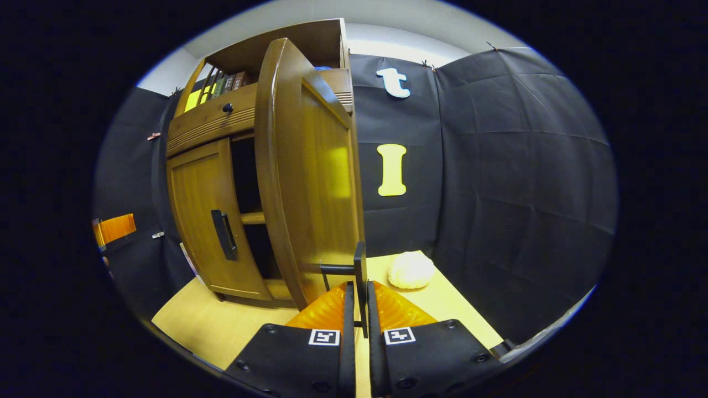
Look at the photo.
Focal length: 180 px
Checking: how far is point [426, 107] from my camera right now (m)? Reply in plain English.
Relative to the camera, point [426, 107] sits at a depth of 0.896 metres.
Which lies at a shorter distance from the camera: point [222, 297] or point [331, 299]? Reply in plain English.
Looking at point [222, 297] and point [331, 299], what sits nearer the lens is point [331, 299].
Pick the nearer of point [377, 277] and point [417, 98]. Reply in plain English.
In the depth comparison of point [377, 277] and point [417, 98], the closer one is point [377, 277].
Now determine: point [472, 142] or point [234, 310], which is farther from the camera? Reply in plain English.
When point [472, 142] and point [234, 310] are compared by camera distance, the farther is point [472, 142].
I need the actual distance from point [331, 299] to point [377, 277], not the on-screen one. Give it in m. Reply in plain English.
The real-world distance between point [331, 299] and point [377, 277] is approximately 0.626 metres.
